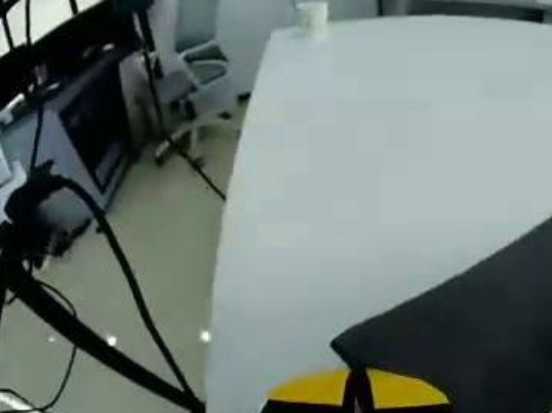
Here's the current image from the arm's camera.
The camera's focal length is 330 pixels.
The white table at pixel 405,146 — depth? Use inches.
11.7 in

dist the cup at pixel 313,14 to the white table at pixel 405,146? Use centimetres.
51.5 cm

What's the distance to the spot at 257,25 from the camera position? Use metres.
2.212 m

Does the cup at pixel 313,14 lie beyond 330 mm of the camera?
yes

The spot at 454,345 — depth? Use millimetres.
152 mm

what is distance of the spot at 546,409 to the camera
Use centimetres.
10.4 cm

